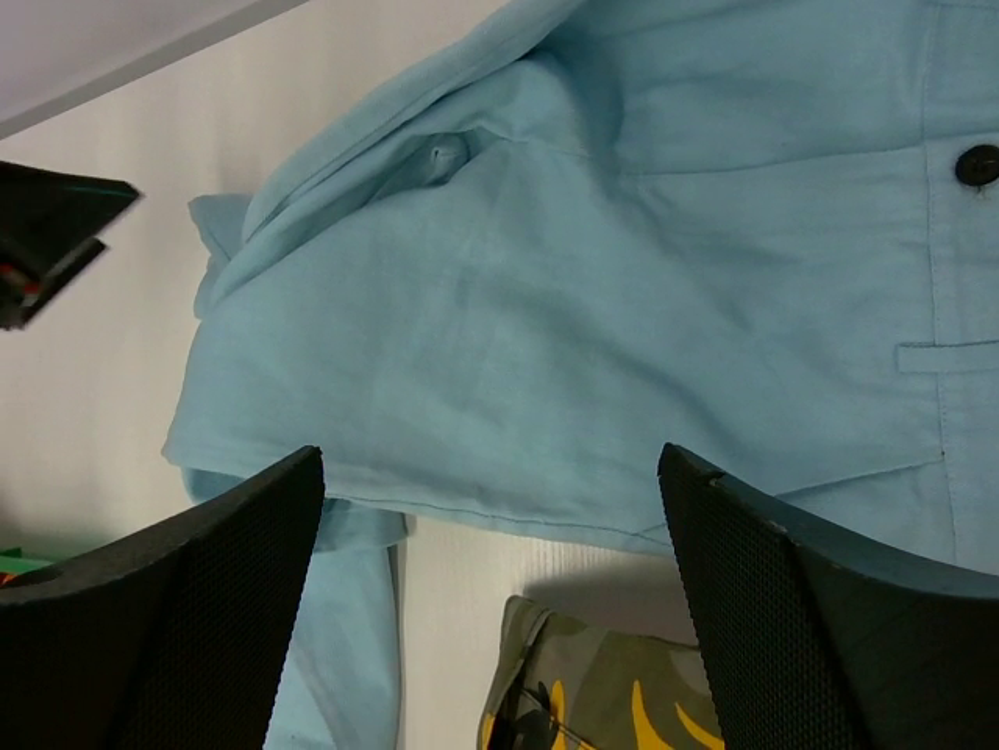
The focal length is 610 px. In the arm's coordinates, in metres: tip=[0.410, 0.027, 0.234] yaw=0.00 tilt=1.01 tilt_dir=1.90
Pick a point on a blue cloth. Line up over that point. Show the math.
Blue cloth: at (626, 227)
Spot straight below the gripper: (671, 434)
Error right in the image: about -0.020 m
Error up in the image: about 0.120 m
Image right, in the arm's axes = (cos(yaw), sin(yaw)) = (cos(0.00), sin(0.00)) = (1.000, 0.000)
Image up, in the arm's axes = (-sin(yaw), cos(yaw)) = (0.000, 1.000)
Move = error right * image right + error up * image up = -0.020 * (1.000, 0.000) + 0.120 * (0.000, 1.000) = (-0.020, 0.120) m
Target = tip + move = (0.410, 0.027) + (-0.020, 0.120) = (0.390, 0.147) m
Length of the move = sqrt((-0.020)^2 + 0.120^2) = 0.122 m
Already lined up (within 0.02 m)? 0.122 >= 0.02, so no
